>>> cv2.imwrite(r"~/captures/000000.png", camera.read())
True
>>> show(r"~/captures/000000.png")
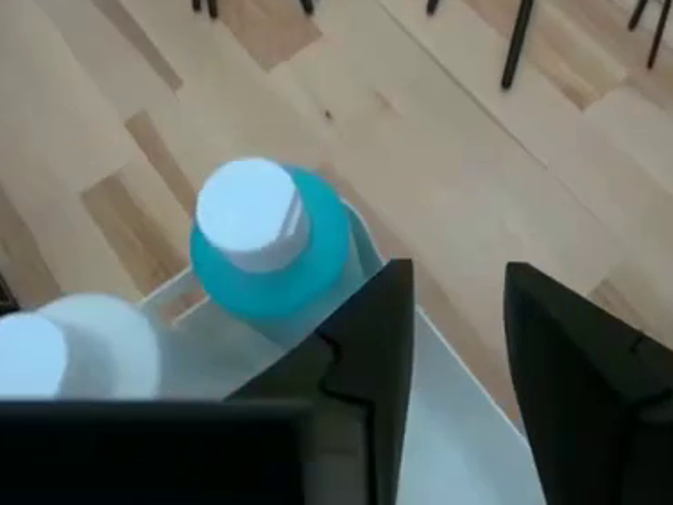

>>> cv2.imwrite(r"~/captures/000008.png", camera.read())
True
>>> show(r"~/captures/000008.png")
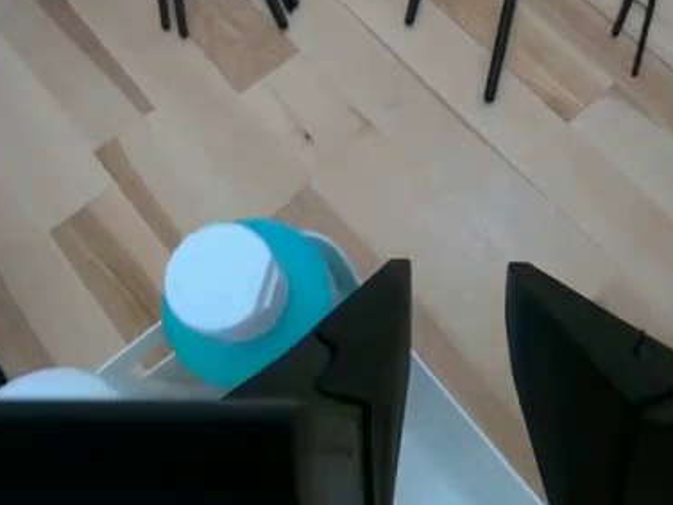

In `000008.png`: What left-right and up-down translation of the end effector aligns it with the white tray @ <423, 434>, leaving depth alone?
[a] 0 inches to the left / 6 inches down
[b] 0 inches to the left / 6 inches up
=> a
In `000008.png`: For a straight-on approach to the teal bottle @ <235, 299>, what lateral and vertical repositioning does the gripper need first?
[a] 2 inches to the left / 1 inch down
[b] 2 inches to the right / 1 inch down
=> a
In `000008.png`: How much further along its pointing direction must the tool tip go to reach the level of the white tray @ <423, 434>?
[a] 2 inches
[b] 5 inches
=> b
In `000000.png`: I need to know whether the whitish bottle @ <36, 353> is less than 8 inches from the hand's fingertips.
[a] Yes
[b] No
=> a
